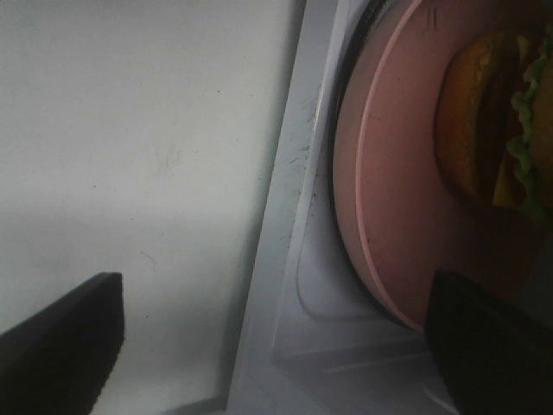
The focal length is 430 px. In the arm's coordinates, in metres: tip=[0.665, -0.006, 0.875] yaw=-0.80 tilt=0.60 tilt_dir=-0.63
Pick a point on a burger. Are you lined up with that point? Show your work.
Burger: pixel (494, 112)
Spot straight below the gripper: (135, 197)
Gap right in the image ≈ 0.192 m
Gap up in the image ≈ 0.040 m
Image right, in the arm's axes = (cos(yaw), sin(yaw)) = (cos(-0.80), sin(-0.80)) = (0.697, -0.717)
Image up, in the arm's axes = (-sin(yaw), cos(yaw)) = (0.717, 0.697)
Move = gap right * image right + gap up * image up = 0.192 * (0.697, -0.717) + 0.040 * (0.717, 0.697) = (0.163, -0.110) m
Goal = tip + move = (0.665, -0.006) + (0.163, -0.110) = (0.828, -0.116) m
Length of the move = sqrt(0.163^2 + (-0.110)^2) = 0.197 m
Lined up (within 0.02 m)? 0.197 >= 0.02, so no
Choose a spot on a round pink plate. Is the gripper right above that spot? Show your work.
Round pink plate: pixel (408, 228)
Spot straight below the gripper: (135, 197)
Gap right in the image ≈ 0.157 m
Gap up in the image ≈ -0.034 m
Image right, in the arm's axes = (cos(yaw), sin(yaw)) = (cos(-0.80), sin(-0.80)) = (0.697, -0.717)
Image up, in the arm's axes = (-sin(yaw), cos(yaw)) = (0.717, 0.697)
Move = gap right * image right + gap up * image up = 0.157 * (0.697, -0.717) + (-0.034) * (0.717, 0.697) = (0.085, -0.136) m
Goal = tip + move = (0.665, -0.006) + (0.085, -0.136) = (0.750, -0.142) m
Length of the move = sqrt(0.085^2 + (-0.136)^2) = 0.160 m
Lined up (within 0.02 m)? 0.160 >= 0.02, so no
